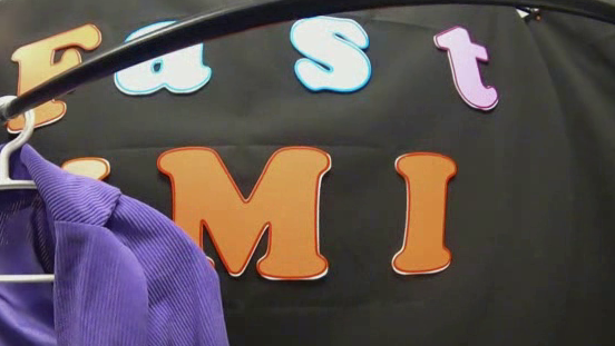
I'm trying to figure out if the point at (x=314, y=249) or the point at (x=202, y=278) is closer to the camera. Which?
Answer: point at (x=202, y=278)
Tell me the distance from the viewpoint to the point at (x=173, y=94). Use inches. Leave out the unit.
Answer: 31.5
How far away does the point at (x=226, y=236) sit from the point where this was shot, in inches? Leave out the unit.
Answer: 29.5
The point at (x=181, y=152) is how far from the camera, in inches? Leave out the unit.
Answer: 29.9
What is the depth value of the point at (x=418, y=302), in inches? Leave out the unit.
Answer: 32.7
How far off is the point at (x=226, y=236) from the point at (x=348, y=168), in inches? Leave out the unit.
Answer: 13.1
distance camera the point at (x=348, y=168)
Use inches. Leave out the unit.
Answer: 33.1
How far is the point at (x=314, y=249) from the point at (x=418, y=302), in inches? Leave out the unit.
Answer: 12.8
